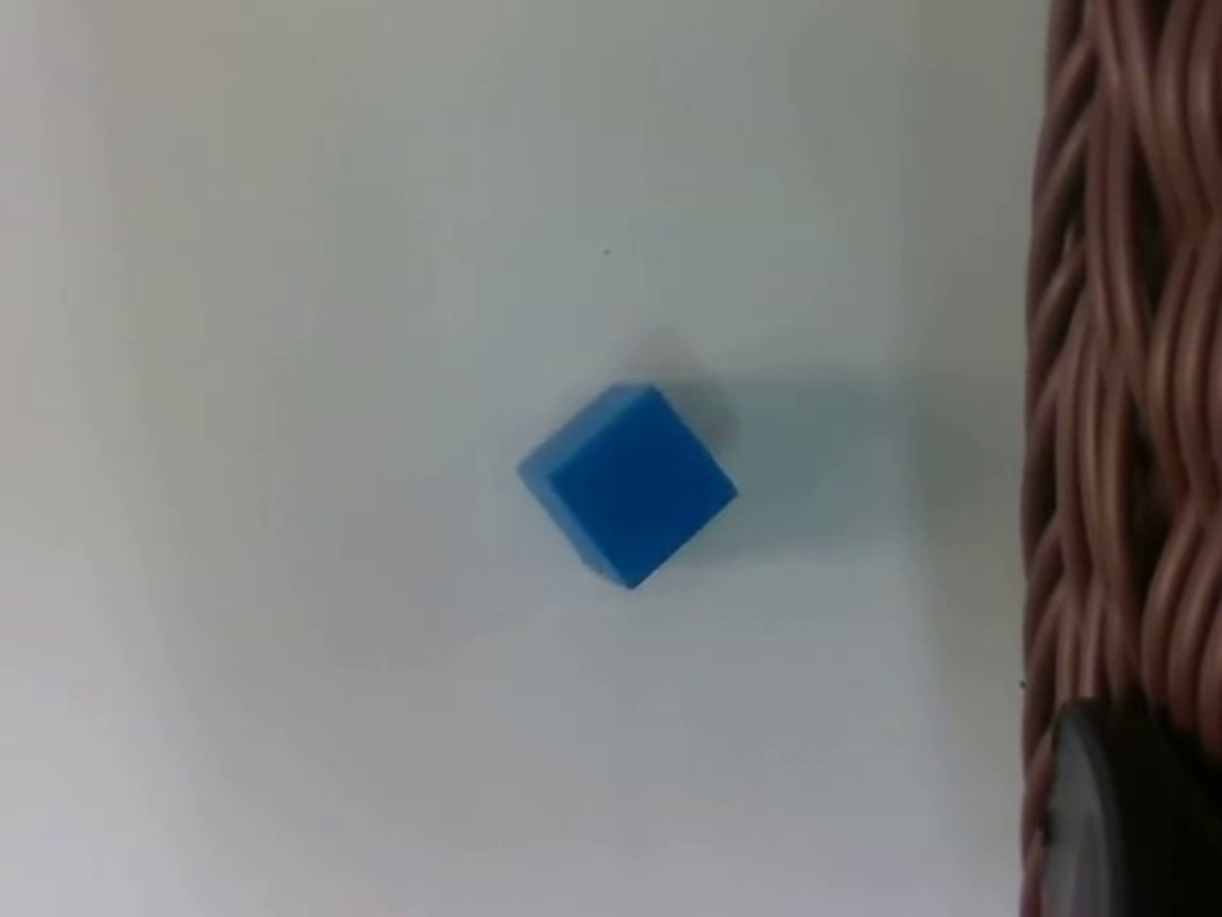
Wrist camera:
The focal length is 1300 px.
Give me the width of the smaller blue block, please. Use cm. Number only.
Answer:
3.4
